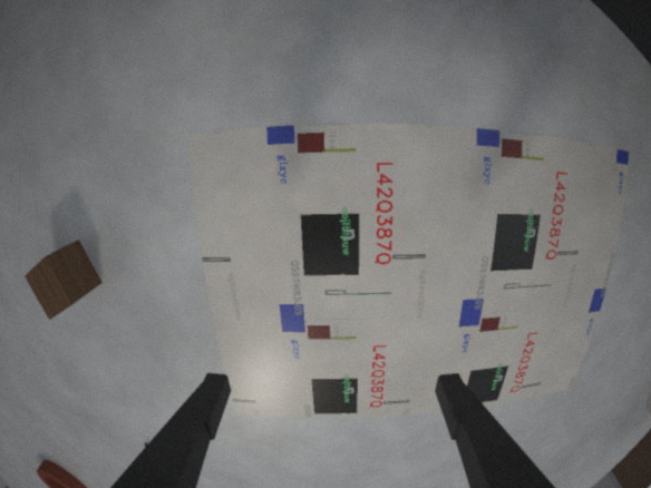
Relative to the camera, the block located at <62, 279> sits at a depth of 17.1cm.
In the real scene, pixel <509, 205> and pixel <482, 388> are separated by 14.3cm, point to point.
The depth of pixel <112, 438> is 26.9cm.
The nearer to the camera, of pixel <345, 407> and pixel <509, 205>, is pixel <509, 205>.
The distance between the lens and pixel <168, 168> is 18.0cm.
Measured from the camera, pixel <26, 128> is 17.2cm away.
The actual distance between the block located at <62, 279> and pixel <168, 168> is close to 10.6cm.
